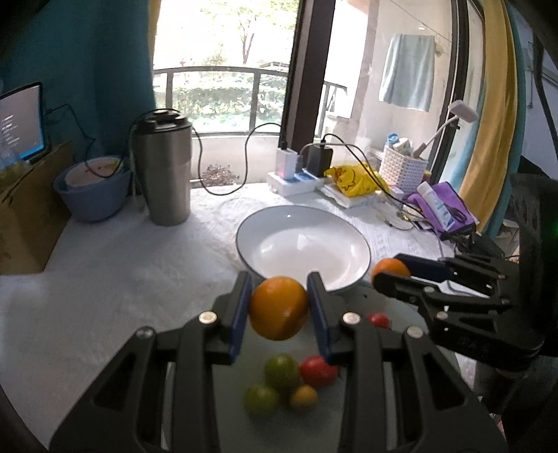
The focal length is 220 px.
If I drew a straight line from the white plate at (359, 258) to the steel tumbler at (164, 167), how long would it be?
29.0 cm.

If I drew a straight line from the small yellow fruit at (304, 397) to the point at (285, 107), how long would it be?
56.7 cm.

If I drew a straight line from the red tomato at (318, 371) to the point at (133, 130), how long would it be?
34.2 cm.

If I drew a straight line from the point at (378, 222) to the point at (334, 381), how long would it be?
31.7 cm.

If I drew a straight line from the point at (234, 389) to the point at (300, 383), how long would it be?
5.6 cm.

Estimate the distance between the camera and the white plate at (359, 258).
26.8 cm.

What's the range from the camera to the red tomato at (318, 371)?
14.1 cm.

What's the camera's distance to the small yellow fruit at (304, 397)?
12.3 cm.

